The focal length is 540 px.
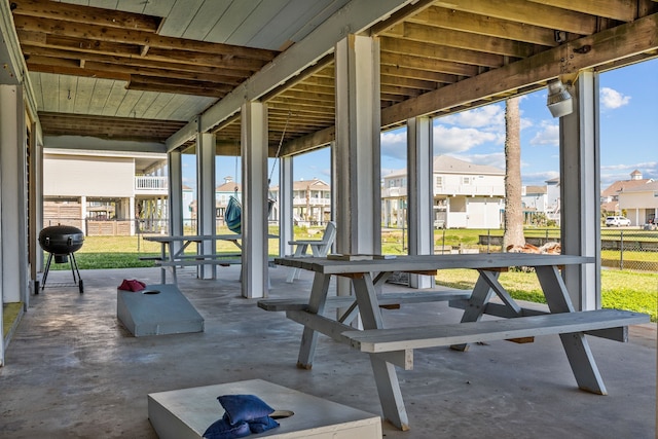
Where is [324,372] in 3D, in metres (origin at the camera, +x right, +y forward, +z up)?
(-0.03, 3.43, -0.97)

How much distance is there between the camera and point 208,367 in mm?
3557

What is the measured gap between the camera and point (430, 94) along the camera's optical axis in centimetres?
683

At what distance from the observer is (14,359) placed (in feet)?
12.4

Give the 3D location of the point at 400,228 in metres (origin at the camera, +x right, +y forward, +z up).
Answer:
(1.55, 11.72, -0.20)

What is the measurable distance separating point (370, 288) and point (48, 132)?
382 inches

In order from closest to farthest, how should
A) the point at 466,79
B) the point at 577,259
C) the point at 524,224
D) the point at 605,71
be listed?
the point at 577,259 < the point at 605,71 < the point at 466,79 < the point at 524,224

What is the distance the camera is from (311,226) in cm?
1791

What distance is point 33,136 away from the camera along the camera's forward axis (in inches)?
317

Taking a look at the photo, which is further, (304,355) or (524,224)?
(524,224)

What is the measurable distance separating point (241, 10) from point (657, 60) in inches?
138

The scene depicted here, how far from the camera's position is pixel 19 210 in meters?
5.62

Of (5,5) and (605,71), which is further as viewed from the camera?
(605,71)

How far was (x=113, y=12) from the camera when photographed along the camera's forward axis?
4566 millimetres

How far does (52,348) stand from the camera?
4137 mm

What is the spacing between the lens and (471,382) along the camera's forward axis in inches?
126

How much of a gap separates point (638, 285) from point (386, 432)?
715 cm

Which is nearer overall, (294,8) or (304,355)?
(304,355)

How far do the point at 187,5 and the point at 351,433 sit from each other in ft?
12.0

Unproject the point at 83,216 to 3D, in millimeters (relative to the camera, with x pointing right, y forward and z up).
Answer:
(-9114, 20047, 115)

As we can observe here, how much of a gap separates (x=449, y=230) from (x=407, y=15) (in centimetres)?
921

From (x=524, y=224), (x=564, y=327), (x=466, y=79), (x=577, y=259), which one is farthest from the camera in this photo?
(x=524, y=224)

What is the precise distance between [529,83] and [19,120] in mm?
5245
